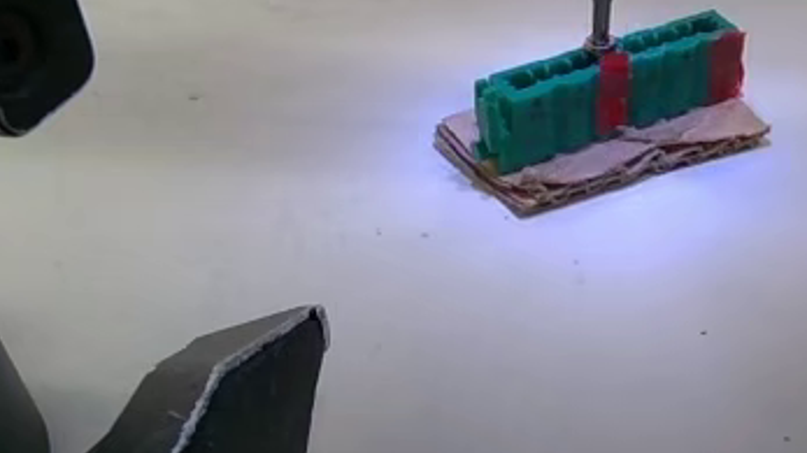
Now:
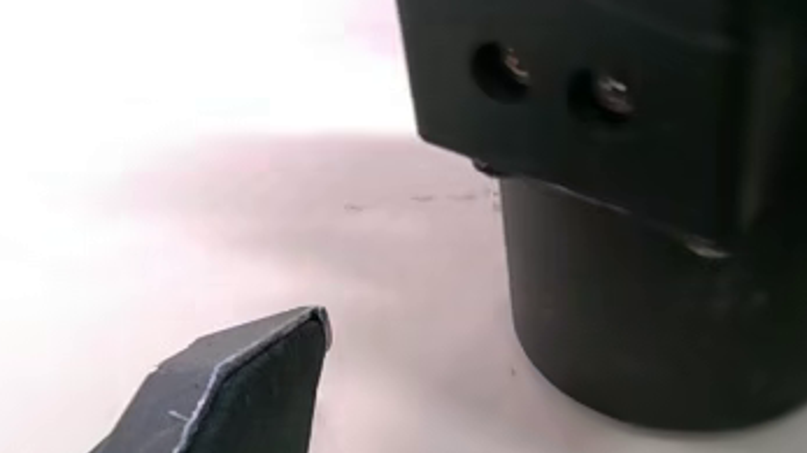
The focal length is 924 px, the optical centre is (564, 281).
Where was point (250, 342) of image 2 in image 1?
on the gripper
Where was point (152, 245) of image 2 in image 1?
out of view
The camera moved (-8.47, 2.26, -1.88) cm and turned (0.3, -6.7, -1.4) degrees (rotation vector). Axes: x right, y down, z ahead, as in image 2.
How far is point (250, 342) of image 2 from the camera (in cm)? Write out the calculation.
Same point in image 1: it moves with the camera, so can't triangulate
Depth by eye ≈ 8.3 cm
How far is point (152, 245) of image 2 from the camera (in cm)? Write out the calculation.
Same point in image 1: out of view, so can't triangulate
Depth by eye ≈ 13.5 cm
